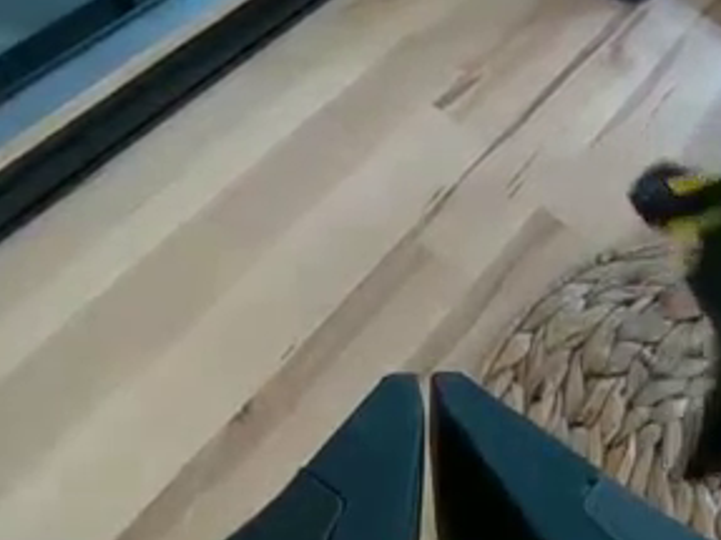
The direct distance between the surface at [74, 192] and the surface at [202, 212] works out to 6.5 centimeters.
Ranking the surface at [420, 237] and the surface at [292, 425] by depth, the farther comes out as the surface at [420, 237].
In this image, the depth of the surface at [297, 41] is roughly 49.3 centimeters.
